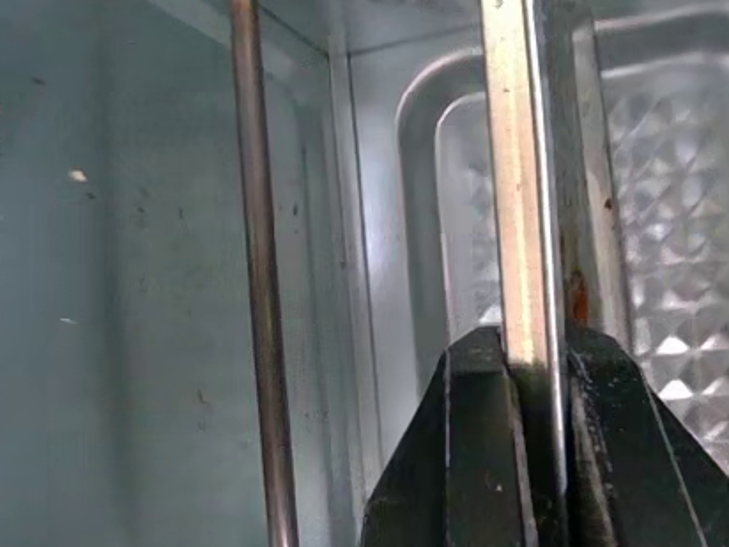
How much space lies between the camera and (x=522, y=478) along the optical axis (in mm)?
63

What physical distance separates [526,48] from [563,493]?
4.9 centimetres

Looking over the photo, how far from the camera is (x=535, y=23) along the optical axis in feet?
0.258

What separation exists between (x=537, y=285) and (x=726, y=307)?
234 mm

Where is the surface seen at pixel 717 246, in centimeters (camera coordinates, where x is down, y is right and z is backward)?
(-1.1, 14.5, -27.4)

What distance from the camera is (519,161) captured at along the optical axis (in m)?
0.078

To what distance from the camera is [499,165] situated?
0.079 metres

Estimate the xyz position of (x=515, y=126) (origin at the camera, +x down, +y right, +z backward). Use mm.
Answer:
(-17, 17, -78)

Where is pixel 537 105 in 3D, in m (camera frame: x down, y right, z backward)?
(-0.019, 0.019, -0.078)

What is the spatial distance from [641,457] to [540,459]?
0.012m

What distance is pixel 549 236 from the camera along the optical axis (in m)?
0.076

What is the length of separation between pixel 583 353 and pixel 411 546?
28 mm

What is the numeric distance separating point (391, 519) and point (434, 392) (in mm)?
16

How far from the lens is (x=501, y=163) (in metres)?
0.079

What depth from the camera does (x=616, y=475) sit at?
6.2 centimetres

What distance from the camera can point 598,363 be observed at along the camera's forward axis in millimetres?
72

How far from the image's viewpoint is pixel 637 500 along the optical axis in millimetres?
60
